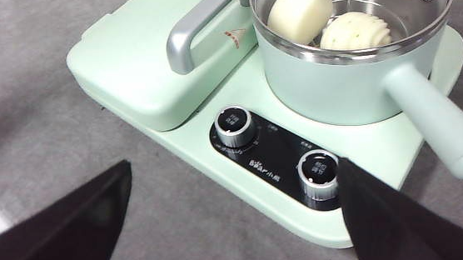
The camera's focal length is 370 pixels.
[request] Does moving the ribbed bun located at [356, 32] to the image centre require increasing its x-coordinate?
[reply] no
[request] Would you disagree or agree with calling it a mistake to say the ribbed bun located at [356, 32] is right of the gripper from the camera's view?
[reply] disagree
